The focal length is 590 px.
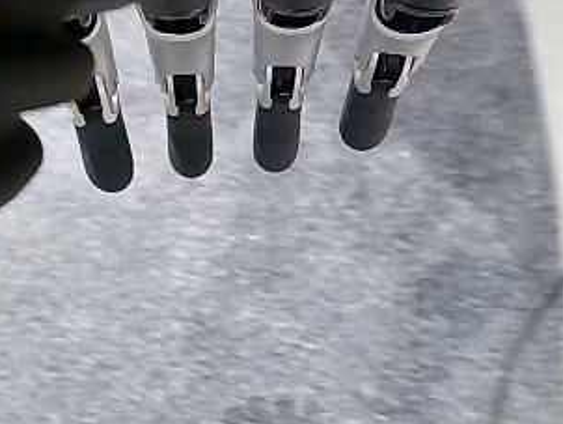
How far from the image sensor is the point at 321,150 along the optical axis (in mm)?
638

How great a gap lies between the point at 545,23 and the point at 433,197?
0.874 ft

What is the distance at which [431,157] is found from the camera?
640 mm

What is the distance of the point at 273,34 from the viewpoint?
0.534 ft

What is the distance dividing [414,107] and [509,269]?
7.87 inches

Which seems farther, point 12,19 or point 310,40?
point 310,40

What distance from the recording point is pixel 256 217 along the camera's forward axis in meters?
0.598

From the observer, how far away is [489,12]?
0.734 meters

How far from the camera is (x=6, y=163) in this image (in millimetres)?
62

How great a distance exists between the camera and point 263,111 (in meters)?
0.199

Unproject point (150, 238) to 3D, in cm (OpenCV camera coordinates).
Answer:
(-13.0, 2.7, 58.0)

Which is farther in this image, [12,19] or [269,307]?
[269,307]

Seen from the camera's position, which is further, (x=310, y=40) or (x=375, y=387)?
(x=375, y=387)

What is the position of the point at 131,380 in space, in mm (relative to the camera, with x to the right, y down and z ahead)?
(-136, 155, 516)

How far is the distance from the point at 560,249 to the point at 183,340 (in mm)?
375

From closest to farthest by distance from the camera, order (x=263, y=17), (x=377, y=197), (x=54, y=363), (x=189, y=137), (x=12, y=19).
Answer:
(x=12, y=19) < (x=263, y=17) < (x=189, y=137) < (x=54, y=363) < (x=377, y=197)

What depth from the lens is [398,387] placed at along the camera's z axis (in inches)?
20.76

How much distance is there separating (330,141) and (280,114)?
44.9 cm

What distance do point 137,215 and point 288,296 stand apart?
0.571ft

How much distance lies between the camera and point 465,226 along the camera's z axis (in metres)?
0.606

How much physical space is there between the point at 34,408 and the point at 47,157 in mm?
261

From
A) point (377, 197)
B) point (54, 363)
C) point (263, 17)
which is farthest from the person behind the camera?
point (377, 197)

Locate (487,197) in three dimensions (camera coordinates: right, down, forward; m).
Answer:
(0.207, -0.011, 0.623)
